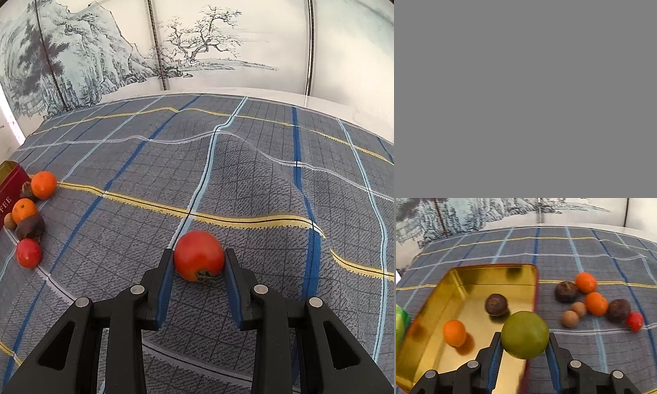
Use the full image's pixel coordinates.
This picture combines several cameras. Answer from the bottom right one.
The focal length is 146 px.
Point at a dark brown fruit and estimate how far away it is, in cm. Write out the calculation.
Location: (496, 304)
Edges: (494, 293), (498, 317)
Size in pixels = √((498 - 494)² + (317 - 293)²) = 24 px
Actual size ≈ 3.8 cm
Depth = focal length · actual size / size in pixels = 146 · 3.8 / 24 = 23.1 cm
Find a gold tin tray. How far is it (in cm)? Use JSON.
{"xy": [436, 351], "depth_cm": 19.1}
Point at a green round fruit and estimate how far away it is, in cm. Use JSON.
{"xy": [525, 334], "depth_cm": 9.3}
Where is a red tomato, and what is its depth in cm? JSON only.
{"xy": [634, 321], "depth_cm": 16.9}
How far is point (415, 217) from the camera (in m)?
0.51
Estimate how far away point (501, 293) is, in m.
0.27
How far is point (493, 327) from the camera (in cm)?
21.9
